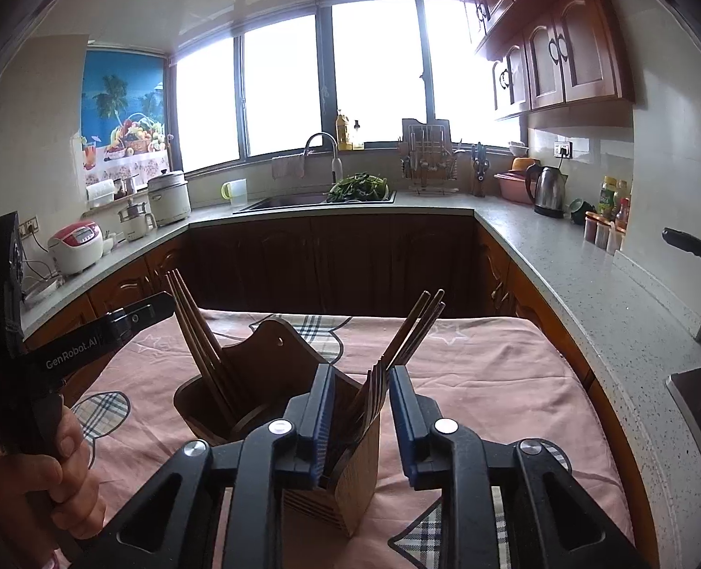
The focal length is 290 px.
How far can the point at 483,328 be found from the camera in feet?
1.46

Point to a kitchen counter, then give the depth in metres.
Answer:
(562, 267), 0.533 metres

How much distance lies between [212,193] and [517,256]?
6.544 ft

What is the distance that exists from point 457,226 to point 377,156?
73.5 cm

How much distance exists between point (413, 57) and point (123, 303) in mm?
2166

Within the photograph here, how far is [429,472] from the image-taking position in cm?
6.2

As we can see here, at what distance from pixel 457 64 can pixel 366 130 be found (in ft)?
2.67

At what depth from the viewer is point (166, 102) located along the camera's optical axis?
1.67m

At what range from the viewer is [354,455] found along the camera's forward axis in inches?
5.74

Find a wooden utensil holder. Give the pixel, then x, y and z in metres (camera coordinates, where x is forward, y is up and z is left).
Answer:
[352,463], at (0.147, -0.107, -0.001)

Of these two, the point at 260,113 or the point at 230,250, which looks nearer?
the point at 230,250

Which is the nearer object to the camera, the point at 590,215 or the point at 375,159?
the point at 590,215

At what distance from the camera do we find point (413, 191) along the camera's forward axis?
1.54 metres

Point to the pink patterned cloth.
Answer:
(483, 374)

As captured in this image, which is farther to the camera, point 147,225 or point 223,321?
point 147,225

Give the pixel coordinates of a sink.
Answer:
(283,202)

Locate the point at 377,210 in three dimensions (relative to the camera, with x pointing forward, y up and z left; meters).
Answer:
(1.183, 0.312, -0.115)

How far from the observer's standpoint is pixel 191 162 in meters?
1.99

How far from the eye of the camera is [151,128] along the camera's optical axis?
5.283ft

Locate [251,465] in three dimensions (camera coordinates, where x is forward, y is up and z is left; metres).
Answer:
(0.060, -0.046, 0.026)

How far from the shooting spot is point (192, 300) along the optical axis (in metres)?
0.22
